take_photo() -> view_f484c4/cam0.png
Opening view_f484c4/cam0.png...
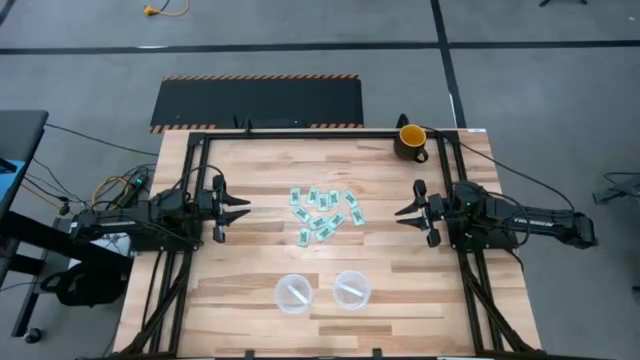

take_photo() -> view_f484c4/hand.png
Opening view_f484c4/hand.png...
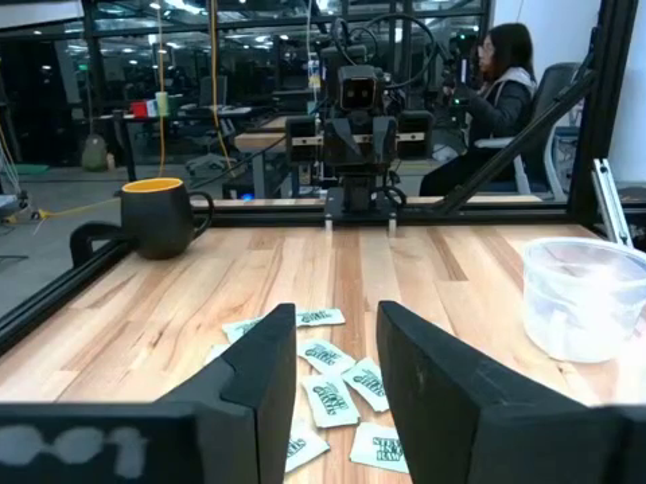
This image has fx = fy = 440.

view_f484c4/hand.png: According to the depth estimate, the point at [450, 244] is 66.9 centimeters from the camera.
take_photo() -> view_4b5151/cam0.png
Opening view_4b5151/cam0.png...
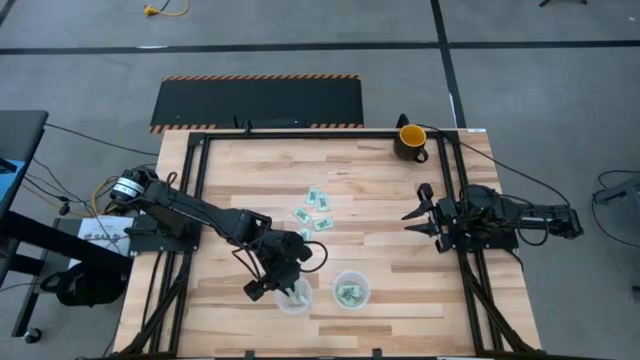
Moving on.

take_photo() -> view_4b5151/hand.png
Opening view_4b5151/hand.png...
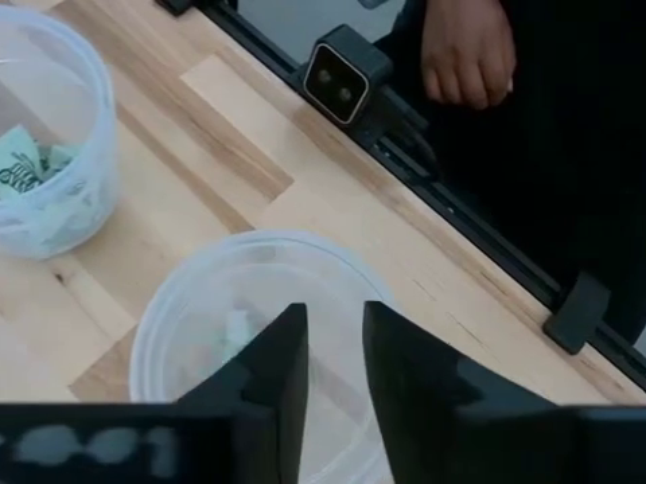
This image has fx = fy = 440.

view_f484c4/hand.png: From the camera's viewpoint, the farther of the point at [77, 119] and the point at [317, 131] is the point at [77, 119].
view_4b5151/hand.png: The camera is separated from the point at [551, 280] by 30.5 centimeters.
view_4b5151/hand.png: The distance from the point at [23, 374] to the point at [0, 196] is 9.3 centimeters.
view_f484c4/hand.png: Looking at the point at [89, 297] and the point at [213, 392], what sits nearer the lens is the point at [213, 392].
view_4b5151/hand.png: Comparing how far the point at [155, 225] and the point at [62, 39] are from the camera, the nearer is the point at [62, 39].
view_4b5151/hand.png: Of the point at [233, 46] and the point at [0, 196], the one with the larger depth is the point at [233, 46].
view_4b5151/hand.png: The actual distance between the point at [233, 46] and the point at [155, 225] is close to 15.2 centimeters.
